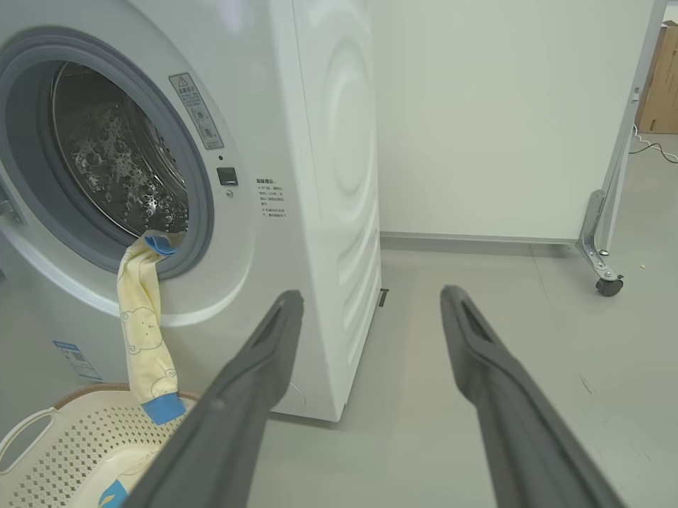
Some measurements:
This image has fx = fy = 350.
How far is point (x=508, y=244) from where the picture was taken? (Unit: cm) 110 cm
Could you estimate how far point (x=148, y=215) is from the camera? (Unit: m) 0.59 m
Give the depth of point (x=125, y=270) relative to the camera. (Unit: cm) 55 cm
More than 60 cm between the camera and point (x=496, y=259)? yes
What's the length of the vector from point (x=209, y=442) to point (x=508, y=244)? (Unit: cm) 119 cm
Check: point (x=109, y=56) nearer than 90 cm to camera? yes
